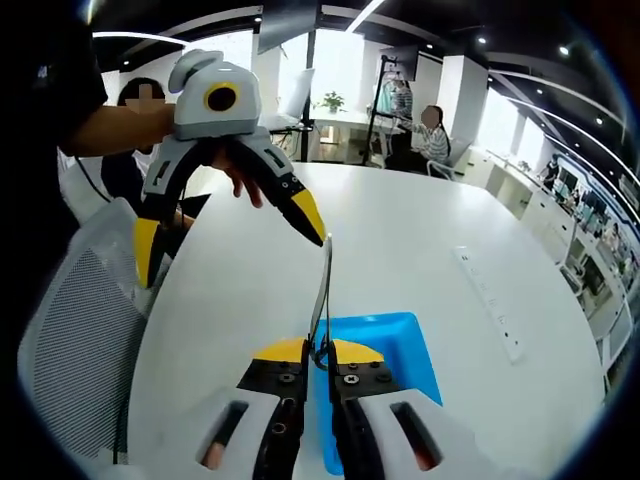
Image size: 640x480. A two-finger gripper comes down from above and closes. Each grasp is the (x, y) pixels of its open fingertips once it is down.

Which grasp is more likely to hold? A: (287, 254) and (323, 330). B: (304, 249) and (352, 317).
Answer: B

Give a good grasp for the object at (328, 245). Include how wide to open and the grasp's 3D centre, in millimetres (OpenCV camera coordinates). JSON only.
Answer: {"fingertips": [[306, 279], [342, 282]], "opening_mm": 27, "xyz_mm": [3, 28, 159]}

